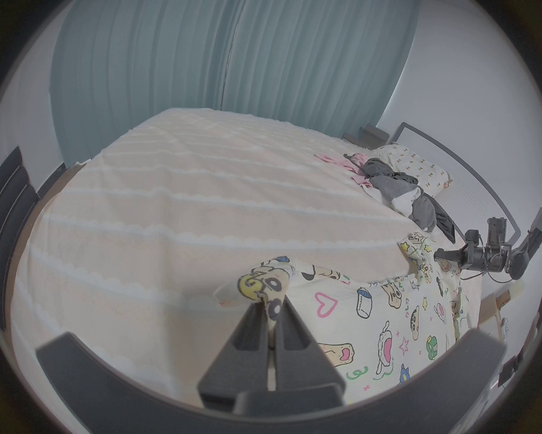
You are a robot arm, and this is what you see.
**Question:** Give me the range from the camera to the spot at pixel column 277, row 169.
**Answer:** about 34.6 cm

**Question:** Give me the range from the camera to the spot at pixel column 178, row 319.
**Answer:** about 10.5 cm

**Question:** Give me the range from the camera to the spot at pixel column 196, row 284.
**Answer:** about 13.3 cm

